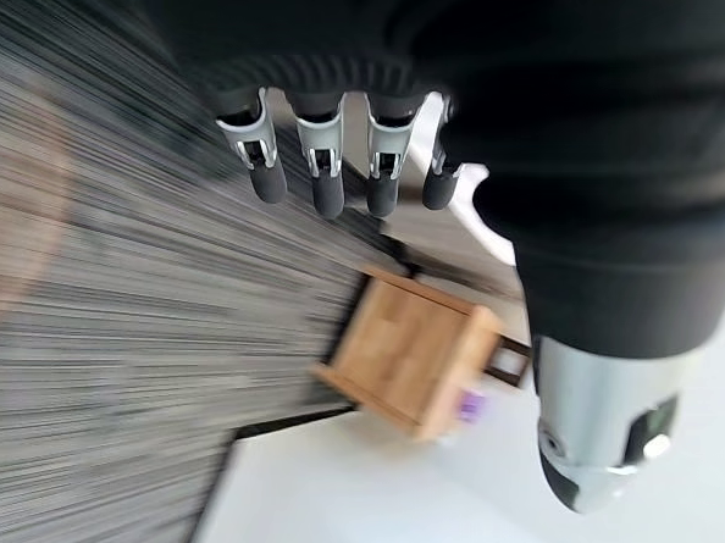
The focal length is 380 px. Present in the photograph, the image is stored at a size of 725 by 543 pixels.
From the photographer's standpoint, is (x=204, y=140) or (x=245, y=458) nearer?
(x=204, y=140)

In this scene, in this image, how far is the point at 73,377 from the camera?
24.41 inches

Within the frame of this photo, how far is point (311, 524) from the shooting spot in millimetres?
824

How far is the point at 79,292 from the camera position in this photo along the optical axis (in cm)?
58.6

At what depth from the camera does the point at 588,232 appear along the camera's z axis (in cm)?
8.4

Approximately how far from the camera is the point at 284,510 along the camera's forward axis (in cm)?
86.4

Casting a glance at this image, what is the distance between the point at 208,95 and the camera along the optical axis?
0.10m

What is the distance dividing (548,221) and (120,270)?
0.68m

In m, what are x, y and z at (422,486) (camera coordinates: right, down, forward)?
(0.170, 0.609, 1.043)

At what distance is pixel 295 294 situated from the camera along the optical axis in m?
0.95

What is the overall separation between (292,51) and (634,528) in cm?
128.9

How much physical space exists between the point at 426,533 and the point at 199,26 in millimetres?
1025

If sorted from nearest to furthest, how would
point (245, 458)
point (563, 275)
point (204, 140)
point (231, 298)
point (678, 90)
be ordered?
point (678, 90) → point (563, 275) → point (204, 140) → point (231, 298) → point (245, 458)

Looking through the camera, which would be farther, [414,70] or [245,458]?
[245,458]

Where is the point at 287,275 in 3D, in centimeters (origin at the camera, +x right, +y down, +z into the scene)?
(-17.7, 1.0, 90.4)

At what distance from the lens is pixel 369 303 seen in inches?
42.89

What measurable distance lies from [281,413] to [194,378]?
33.2cm

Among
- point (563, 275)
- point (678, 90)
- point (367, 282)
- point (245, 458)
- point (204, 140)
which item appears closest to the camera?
point (678, 90)

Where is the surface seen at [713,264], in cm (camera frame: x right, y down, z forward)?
(7.6, -0.2, 7.9)

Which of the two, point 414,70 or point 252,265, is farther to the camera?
point 252,265

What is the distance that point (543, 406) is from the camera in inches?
4.91

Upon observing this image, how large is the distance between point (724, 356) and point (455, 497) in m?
0.78

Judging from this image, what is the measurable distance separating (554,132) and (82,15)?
61.5 cm
